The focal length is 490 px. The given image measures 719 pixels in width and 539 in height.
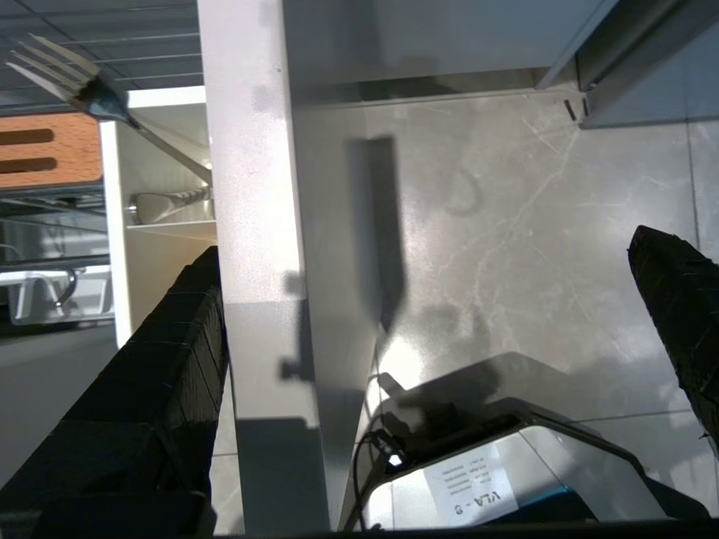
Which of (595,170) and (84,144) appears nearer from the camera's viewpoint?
(84,144)

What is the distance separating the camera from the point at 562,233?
83.2cm

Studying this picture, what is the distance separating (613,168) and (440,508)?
0.63 metres

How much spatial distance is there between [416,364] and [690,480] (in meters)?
0.54

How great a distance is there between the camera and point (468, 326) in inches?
33.40

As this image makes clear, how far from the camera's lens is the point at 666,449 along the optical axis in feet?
2.70

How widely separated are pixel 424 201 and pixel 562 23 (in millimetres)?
343

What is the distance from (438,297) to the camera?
850 millimetres

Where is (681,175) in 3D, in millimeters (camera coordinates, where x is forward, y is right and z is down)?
(815, 566, -166)

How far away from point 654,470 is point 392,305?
558 millimetres

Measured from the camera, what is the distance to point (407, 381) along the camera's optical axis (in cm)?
85.8

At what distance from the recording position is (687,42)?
0.51 meters

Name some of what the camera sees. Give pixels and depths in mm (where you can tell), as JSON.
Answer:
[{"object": "metal fork", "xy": [73, 83]}, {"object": "wooden strip", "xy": [5, 150], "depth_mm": 304}]

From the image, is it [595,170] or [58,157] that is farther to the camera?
[595,170]

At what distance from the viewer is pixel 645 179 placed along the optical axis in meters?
0.82

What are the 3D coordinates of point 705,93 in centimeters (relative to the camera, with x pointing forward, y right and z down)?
(67.3, 50.4, -25.8)

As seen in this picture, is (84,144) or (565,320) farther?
(565,320)

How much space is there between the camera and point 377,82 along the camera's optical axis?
85.1 centimetres
